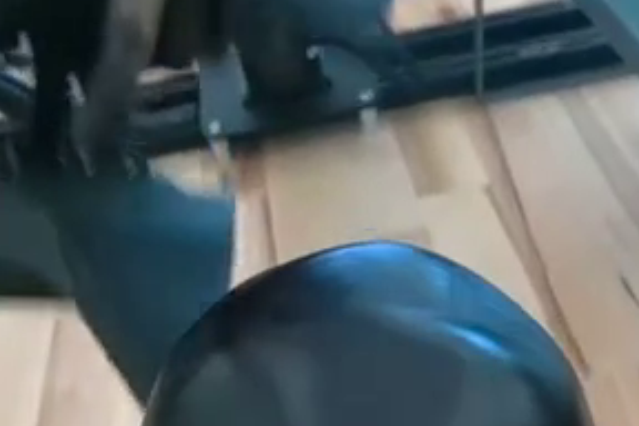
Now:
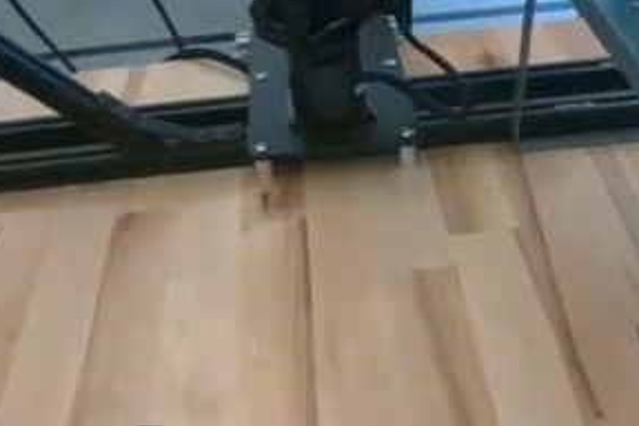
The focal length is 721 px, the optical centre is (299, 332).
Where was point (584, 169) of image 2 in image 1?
[553, 114]
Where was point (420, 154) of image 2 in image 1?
[381, 116]
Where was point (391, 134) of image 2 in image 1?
[349, 98]
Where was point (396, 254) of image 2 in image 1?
[363, 223]
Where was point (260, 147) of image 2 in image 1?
[214, 127]
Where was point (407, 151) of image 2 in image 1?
[368, 115]
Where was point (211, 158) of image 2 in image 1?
[165, 144]
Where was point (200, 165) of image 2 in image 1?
[156, 152]
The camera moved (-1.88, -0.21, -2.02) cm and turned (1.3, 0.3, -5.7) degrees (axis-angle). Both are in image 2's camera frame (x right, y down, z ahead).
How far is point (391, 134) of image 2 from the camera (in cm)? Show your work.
Same point in image 1: (349, 98)
Lens distortion: small
Without the rotation = (349, 98) rotated by (-1.3, -0.3, 5.7) degrees = (367, 122)
Parallax in x = 367 - 391 = -24 px
Pixels from centre = 367 - 299 = 68 px
Depth = (focal length · move right - pixels from centre · move ahead) / parallax = (721 · (-1.88) - 68 · (-2.02)) / (-24) = (-1355.48 - (-137.36)) / (-24) = -1218.12 / (-24) = 50.8 cm
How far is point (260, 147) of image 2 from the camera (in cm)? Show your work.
Same point in image 1: (214, 127)
Lens distortion: small
Without the rotation = (214, 127) rotated by (-1.3, -0.3, 5.7) degrees = (231, 137)
Parallax in x = 231 - 260 = -29 px
Pixels from centre = 231 - 299 = -68 px
Depth = (focal length · move right - pixels from centre · move ahead) / parallax = (721 · (-1.88) - (-68) · (-2.02)) / (-29) = (-1355.48 - 137.36) / (-29) = -1492.84 / (-29) = 51.5 cm
